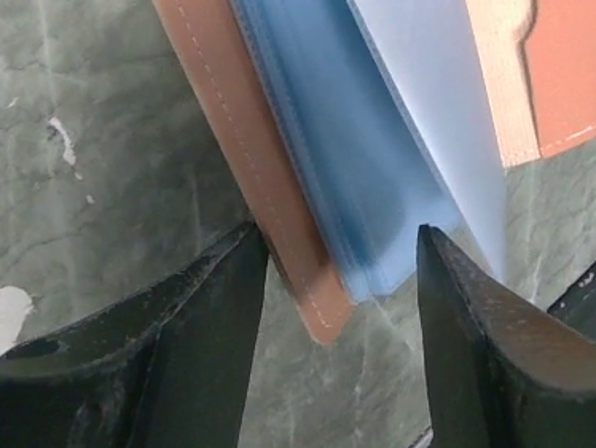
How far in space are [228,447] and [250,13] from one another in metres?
0.08

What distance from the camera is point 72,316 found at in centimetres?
14.7

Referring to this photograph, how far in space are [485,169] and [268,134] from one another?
0.192 ft

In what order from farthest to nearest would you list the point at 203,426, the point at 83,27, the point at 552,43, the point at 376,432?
the point at 376,432, the point at 552,43, the point at 83,27, the point at 203,426

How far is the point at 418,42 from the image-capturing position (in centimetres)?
13.6

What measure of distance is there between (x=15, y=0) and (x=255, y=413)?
0.401ft

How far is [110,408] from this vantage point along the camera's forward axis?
6.9 centimetres

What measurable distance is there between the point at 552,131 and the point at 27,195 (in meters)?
0.14

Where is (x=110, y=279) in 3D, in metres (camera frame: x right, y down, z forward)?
(-0.042, 0.012, 0.149)

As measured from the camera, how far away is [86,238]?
0.14 metres

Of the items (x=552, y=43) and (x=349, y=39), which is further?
(x=552, y=43)

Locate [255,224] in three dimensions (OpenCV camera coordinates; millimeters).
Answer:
(-9, 0, 146)

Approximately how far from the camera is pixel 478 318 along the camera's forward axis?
0.09m

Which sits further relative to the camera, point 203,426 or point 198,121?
point 198,121

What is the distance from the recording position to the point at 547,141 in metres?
0.18

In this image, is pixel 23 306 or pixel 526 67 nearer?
pixel 23 306

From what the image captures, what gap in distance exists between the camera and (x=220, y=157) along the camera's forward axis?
0.15 metres

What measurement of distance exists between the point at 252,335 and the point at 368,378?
0.07m

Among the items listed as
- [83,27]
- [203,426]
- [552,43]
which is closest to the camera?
[203,426]

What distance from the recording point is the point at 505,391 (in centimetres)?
6.3

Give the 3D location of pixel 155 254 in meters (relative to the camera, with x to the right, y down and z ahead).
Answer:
(-0.033, 0.007, 0.153)

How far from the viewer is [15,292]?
139 mm
